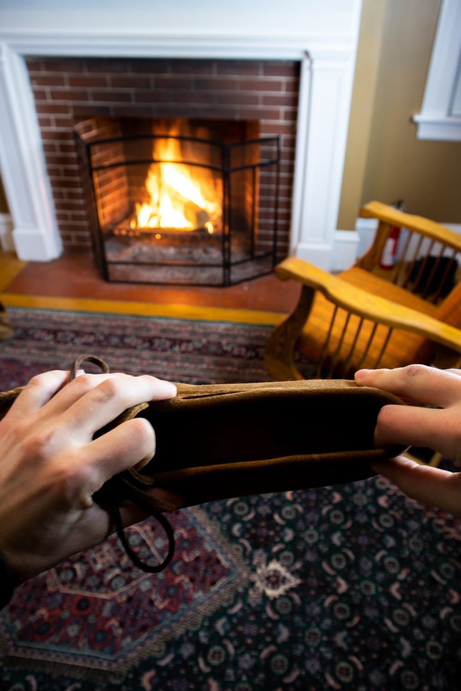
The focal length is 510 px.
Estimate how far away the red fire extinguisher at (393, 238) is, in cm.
290.0
